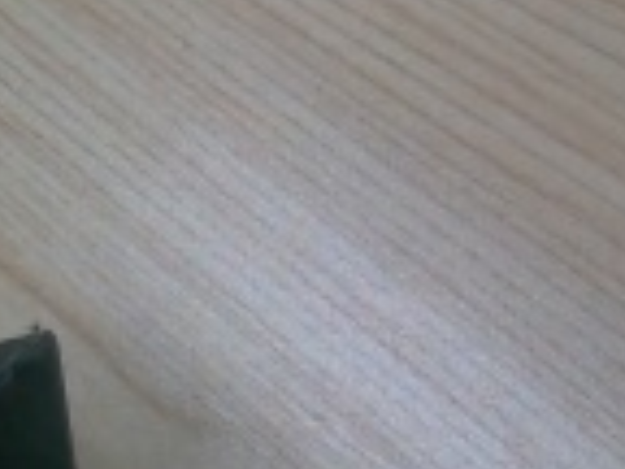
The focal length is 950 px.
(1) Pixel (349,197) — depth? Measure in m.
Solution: approximately 0.114 metres
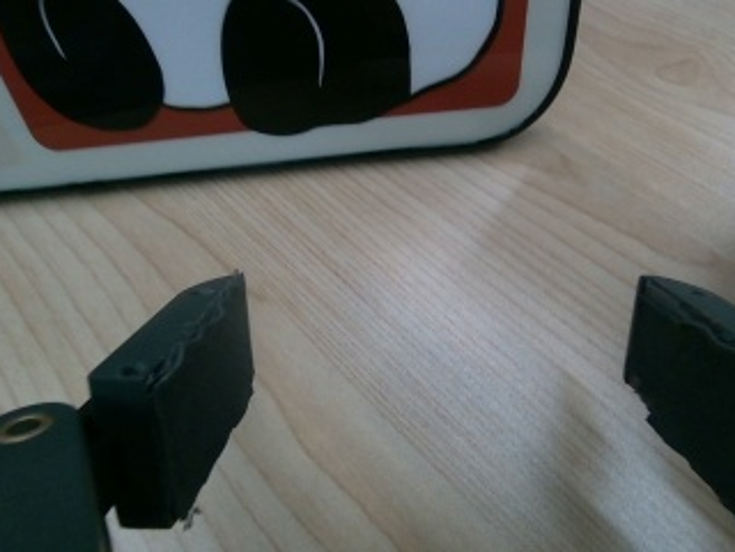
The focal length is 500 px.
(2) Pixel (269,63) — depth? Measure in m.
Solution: approximately 0.138 metres
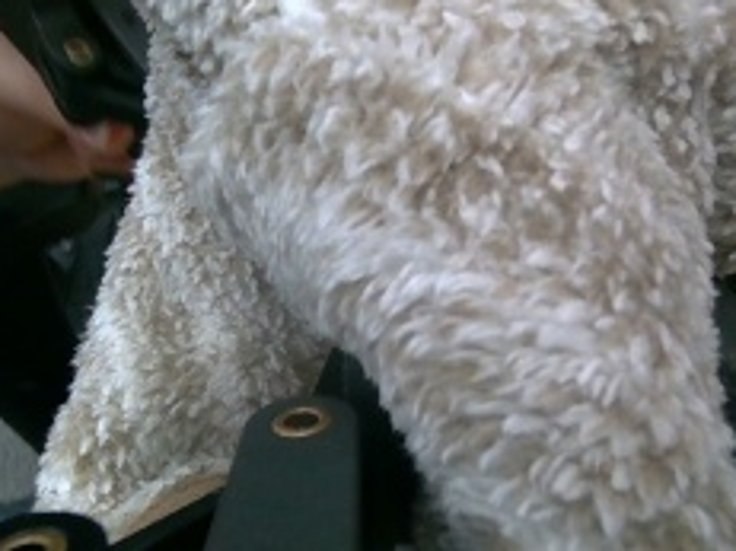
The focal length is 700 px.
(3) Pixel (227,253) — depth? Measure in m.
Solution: approximately 0.104 metres
